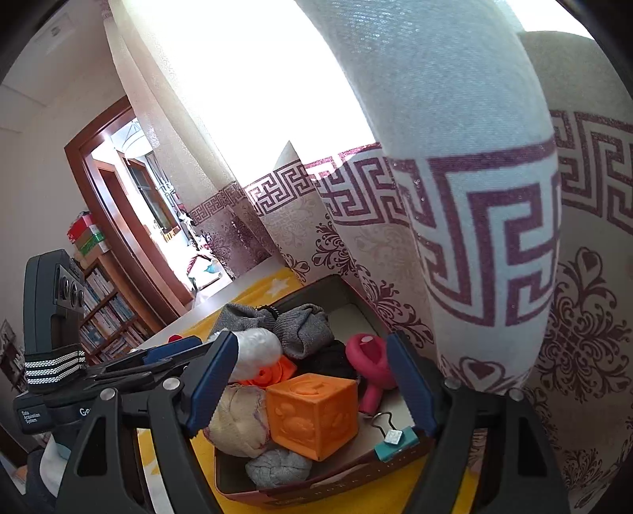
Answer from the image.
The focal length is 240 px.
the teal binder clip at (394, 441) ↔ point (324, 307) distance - 9.6 inches.
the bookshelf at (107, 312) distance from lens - 53.0 inches.
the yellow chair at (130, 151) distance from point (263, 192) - Not in this picture.
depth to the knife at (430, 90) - Not in frame.
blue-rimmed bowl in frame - No.
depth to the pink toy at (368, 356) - 8.2 inches.
